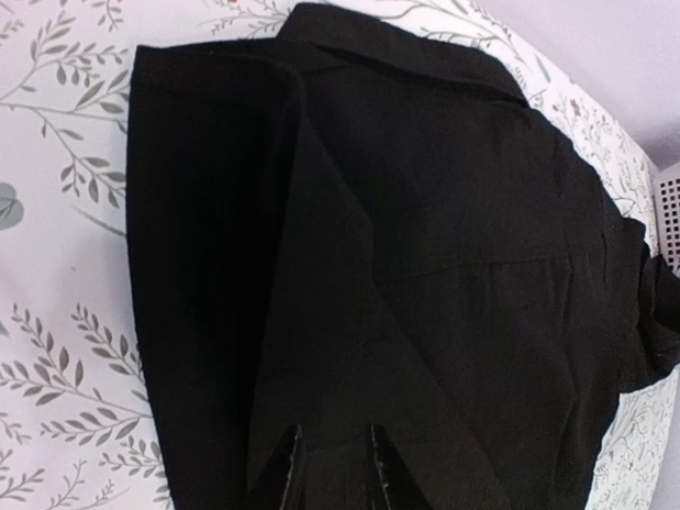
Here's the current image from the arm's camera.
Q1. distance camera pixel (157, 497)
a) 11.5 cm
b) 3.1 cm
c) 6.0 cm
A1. a

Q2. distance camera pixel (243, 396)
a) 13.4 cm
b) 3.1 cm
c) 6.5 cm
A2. a

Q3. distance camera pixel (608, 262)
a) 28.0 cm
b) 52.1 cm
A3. a

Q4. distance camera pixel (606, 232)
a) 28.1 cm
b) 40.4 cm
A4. a

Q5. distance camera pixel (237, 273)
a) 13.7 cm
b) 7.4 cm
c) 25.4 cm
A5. a

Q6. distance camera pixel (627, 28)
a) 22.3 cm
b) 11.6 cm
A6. a

